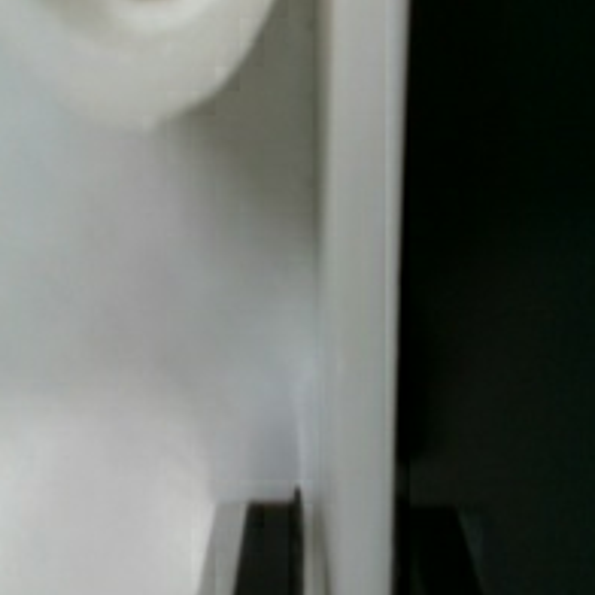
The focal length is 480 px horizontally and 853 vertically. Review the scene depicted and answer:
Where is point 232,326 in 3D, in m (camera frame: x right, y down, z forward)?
(-0.011, 0.003, 0.080)

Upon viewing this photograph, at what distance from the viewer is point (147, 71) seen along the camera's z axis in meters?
0.048

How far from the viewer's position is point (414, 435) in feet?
0.272

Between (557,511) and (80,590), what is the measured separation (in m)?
0.088

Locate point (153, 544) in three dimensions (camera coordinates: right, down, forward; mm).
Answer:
(-26, 25, 88)

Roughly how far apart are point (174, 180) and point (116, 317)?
16 millimetres

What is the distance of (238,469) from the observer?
8.6 cm

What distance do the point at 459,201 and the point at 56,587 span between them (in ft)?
0.260

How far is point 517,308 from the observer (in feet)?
0.262

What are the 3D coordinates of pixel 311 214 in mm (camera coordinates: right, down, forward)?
(2, -8, 76)

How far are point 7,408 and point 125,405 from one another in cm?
1.8

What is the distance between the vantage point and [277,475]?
0.087 m

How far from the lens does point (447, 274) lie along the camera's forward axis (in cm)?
7.6

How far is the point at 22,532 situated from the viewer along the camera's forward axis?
0.085m

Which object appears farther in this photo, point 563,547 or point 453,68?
point 563,547

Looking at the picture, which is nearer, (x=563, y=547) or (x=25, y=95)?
(x=25, y=95)

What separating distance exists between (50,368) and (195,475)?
1.00 inches

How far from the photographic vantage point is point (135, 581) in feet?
0.292

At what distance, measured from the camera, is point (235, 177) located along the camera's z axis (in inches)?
2.93

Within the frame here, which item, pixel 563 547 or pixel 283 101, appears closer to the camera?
pixel 283 101

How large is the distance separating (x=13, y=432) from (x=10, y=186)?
0.024m
